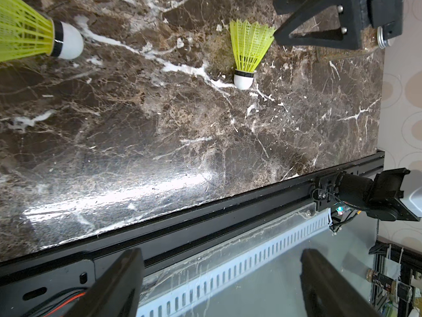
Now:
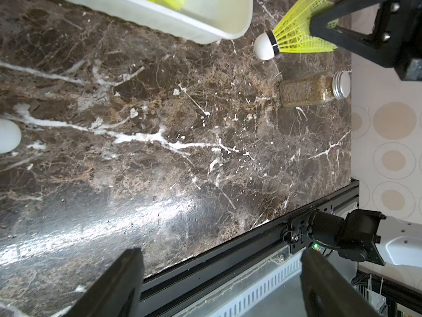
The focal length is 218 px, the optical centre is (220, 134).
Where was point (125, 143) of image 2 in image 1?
[172, 73]
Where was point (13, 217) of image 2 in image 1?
[75, 127]
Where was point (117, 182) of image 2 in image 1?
[164, 111]
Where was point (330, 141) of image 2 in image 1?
[360, 106]
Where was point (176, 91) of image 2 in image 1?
[219, 27]
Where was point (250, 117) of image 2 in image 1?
[286, 66]
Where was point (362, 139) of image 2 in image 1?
[392, 109]
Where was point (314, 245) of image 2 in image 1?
[339, 208]
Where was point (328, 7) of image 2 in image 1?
moved
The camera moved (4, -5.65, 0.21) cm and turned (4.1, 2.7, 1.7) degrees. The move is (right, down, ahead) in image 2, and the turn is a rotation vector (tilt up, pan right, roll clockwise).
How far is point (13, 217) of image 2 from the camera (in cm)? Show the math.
In image 1: (75, 127)
Lens distortion: small, but non-square pixels can throw off triangulation
Estimated depth ≈ 19.2 cm
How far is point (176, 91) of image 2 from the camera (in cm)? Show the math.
In image 1: (219, 27)
Lens distortion: small, but non-square pixels can throw off triangulation
Estimated depth ≈ 29.3 cm
